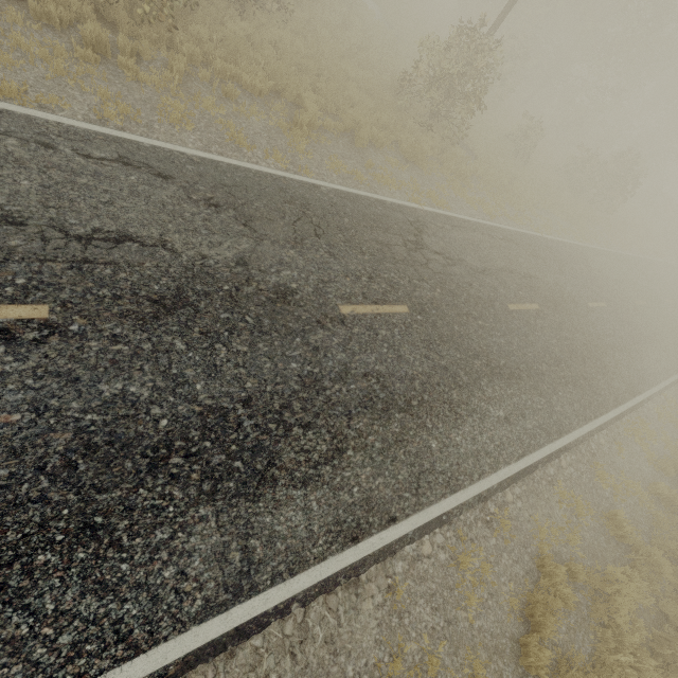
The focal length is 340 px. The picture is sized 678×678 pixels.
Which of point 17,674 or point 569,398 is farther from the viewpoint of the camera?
point 569,398

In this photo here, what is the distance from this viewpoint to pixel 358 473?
491 cm

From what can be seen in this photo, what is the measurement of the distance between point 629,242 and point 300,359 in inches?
1157

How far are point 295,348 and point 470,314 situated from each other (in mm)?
5058

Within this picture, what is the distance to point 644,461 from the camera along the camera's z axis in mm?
9812

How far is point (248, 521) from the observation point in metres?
3.93

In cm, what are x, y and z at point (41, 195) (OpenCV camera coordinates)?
(-395, -191, 451)

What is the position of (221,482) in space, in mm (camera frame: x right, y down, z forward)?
(-1368, 1678, 3963)

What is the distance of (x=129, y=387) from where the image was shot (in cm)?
392

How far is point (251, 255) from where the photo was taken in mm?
5789

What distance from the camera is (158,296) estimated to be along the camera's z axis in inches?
181

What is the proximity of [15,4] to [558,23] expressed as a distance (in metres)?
34.9

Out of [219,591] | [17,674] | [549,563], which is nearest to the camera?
[17,674]

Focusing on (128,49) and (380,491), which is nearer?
(380,491)

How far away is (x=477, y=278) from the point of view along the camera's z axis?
9.48m

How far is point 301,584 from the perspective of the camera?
3938mm

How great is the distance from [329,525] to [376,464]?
1.13 m

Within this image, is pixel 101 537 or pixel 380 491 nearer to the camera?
pixel 101 537

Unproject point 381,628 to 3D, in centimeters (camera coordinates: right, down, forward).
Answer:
(54, 366, 428)

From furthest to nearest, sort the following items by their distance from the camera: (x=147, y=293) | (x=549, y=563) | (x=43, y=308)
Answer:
(x=549, y=563) > (x=147, y=293) > (x=43, y=308)

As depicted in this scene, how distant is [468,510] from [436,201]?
366 inches

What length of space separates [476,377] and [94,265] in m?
7.01

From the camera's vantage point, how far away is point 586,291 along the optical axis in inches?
533
